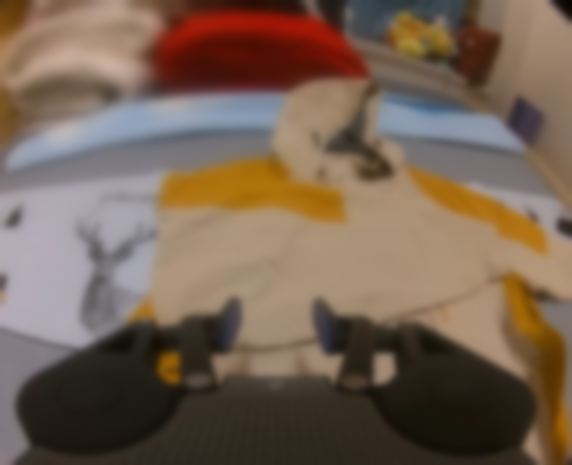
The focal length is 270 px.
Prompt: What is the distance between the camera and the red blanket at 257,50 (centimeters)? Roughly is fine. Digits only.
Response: 50

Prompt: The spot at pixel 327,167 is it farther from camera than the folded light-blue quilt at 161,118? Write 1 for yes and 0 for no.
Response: 0

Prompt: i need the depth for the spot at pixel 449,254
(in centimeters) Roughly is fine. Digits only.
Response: 35

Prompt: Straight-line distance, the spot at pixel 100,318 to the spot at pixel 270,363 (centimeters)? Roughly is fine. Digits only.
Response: 20

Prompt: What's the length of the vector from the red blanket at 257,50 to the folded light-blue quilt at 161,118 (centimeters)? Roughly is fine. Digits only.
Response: 27

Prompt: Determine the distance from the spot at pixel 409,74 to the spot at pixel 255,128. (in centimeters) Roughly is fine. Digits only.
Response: 98

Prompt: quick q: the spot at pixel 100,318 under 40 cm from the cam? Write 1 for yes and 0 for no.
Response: 1

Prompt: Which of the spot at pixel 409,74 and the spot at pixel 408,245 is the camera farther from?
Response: spot at pixel 409,74

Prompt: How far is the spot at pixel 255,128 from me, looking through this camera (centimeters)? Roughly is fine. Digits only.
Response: 53

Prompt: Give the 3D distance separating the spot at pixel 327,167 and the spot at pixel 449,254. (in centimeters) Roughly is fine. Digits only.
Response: 25

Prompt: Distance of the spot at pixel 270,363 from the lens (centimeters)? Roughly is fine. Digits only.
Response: 24

